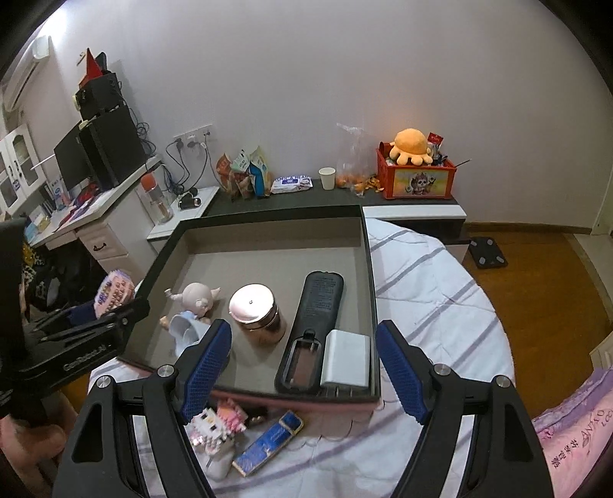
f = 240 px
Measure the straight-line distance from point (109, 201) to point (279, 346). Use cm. About 95.2 cm apart.
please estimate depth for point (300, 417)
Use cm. Point (300, 417) sits about 17.3 cm away.
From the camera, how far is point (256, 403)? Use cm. Approximately 17.1 cm.
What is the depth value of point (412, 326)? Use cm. 21.3 cm or so.
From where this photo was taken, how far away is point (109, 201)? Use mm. Somewhere near 696 mm.
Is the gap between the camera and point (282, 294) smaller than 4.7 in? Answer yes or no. no
